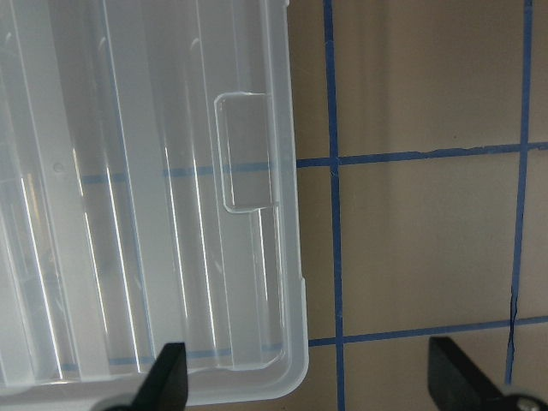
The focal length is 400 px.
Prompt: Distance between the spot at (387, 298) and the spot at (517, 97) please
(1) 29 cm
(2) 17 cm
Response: 1

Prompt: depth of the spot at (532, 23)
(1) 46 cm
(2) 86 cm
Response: 1

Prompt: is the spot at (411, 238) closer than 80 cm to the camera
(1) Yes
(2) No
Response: 1

